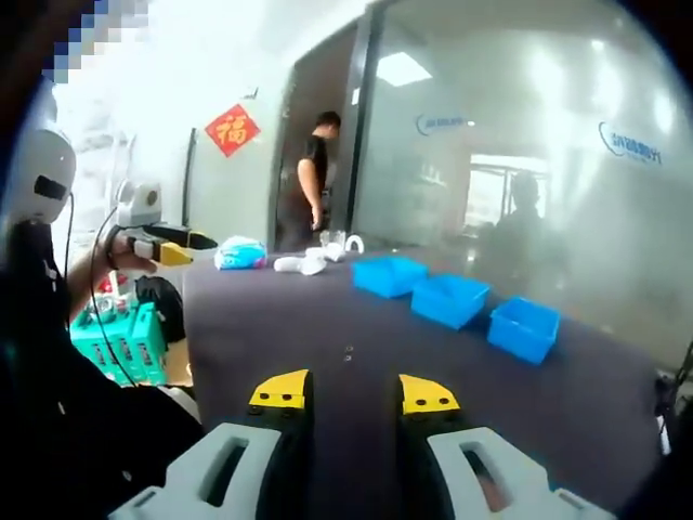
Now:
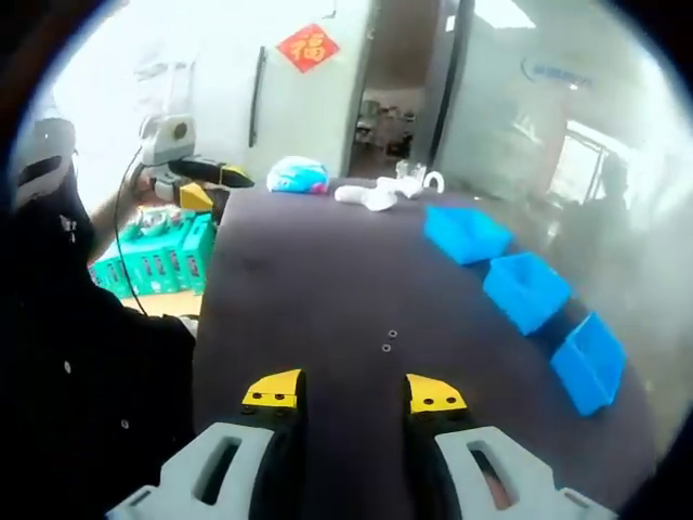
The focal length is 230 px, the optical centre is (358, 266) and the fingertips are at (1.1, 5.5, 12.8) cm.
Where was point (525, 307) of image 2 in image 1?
[452, 310]
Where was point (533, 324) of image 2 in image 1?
[462, 320]
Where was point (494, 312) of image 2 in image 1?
[426, 323]
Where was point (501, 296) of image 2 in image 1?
[429, 309]
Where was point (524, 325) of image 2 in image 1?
[455, 323]
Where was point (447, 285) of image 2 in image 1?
[382, 313]
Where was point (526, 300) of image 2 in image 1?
[452, 306]
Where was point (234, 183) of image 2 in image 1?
[200, 245]
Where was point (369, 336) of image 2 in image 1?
[331, 355]
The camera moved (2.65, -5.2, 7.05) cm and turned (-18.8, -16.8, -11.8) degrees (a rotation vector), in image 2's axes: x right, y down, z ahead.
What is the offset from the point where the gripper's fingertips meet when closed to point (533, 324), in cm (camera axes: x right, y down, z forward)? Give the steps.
In image 1: (462, 320)
Lens distortion: too large to triangulate
Depth: about 23.5 cm
Right of the camera: about 23.4 cm
Down from the camera: about 7.8 cm
From the fingertips = (right, down, depth) - fingertips = (23.4, 7.8, 23.5) - (1.1, 5.5, 12.8) = (22.3, 2.3, 10.7) cm
Would closing now pinch that exact spot? no
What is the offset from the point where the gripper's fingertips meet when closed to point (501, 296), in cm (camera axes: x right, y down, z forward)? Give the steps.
In image 1: (429, 309)
Lens distortion: significant, but it mostly cancels in the depth
Corrected for the turn = (429, 309) rotated by (18.8, 16.8, 11.8) degrees = (506, 256)
Disparity in y = 256 - 296 = -40 px
Pixels from centre = 256 - 266 = -10 px
Depth = (focal length * move down - pixels from centre * move ahead) / disparity = (230 * (-5.2) - (-10) * 7.05) / (-40) = (-1196 - (-70.5)) / (-40) = -1125.5 / (-40) = 28.1 cm
Right of the camera: about 20.5 cm
Down from the camera: about 4.3 cm
From the fingertips = (right, down, depth) - fingertips = (20.5, 4.3, 28.1) - (1.1, 5.5, 12.8) = (19.4, -1.2, 15.3) cm
Would closing now pinch that exact spot? no
